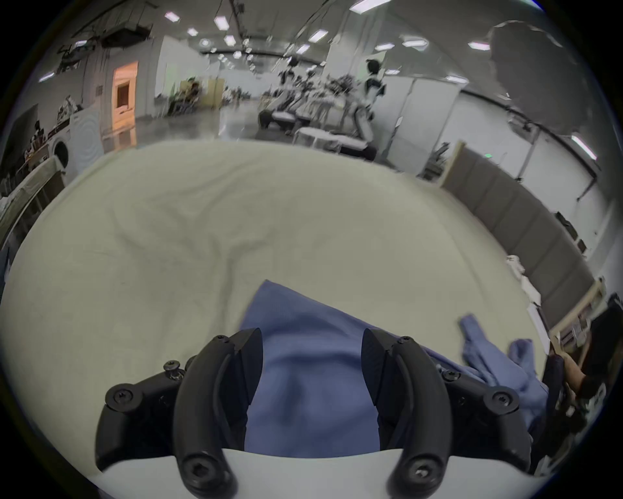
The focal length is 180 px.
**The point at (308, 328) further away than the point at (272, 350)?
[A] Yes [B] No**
A

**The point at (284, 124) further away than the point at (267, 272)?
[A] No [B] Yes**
B

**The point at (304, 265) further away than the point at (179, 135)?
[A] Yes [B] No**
B

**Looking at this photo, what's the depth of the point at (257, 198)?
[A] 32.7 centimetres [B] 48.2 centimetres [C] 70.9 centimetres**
A

